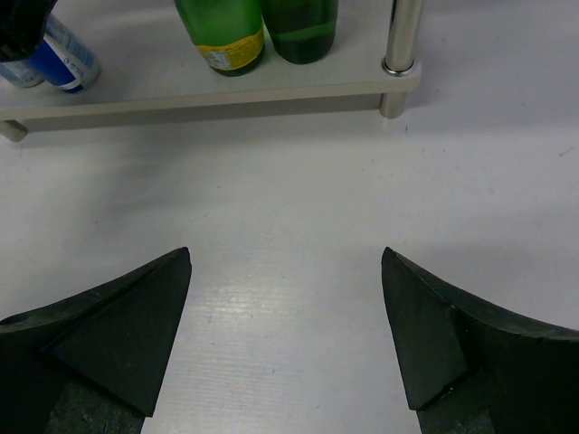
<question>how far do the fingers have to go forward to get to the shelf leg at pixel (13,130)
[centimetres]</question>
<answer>26 cm.</answer>
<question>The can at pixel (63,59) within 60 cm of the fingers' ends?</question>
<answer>Yes.</answer>
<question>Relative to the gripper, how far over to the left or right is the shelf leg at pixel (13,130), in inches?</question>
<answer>Left: 13 in.</answer>
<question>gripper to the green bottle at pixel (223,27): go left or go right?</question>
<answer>Left.</answer>
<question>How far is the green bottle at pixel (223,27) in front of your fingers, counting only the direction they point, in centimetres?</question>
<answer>22 cm.</answer>
